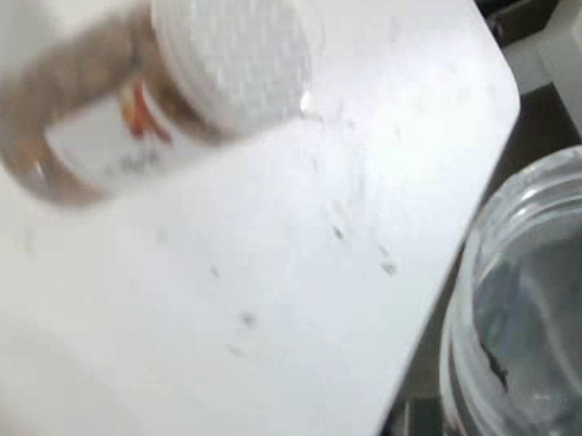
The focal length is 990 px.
Q: I'd like the real length of the jar at (204, 64), please. (in mm) Tell me briefly.
A: End to end, the jar at (204, 64) spans about 132 millimeters.
